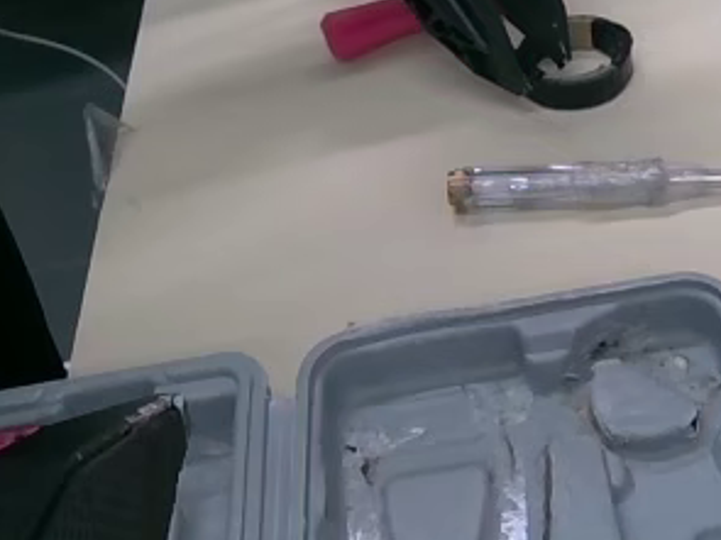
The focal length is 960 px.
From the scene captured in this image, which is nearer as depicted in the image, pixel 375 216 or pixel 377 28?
pixel 375 216

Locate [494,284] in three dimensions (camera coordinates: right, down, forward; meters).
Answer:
(0.041, 0.005, 0.293)

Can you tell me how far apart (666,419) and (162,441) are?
0.558 feet

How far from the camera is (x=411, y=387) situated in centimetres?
26.4

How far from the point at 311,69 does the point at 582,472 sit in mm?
230

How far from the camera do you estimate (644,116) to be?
33.5cm

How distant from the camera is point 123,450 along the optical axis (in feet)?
0.278

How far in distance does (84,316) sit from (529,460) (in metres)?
0.166

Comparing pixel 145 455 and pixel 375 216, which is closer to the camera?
pixel 145 455

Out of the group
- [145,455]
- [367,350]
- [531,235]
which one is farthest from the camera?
[531,235]

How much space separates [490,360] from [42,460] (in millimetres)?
196

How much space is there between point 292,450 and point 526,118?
0.160 metres

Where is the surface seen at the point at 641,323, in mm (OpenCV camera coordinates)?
(76, 15, 257)

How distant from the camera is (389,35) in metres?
0.393

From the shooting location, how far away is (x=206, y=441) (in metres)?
0.264

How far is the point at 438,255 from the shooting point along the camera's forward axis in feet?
1.012

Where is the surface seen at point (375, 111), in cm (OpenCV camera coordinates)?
(0.6, -6.0, 37.2)

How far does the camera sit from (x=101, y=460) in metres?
0.079

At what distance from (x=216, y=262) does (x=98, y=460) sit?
0.838 feet

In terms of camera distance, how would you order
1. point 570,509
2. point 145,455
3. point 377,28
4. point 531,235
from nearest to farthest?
point 145,455
point 570,509
point 531,235
point 377,28

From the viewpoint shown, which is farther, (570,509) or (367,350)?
(367,350)

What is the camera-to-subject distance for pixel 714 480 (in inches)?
8.66

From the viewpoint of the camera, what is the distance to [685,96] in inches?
13.29
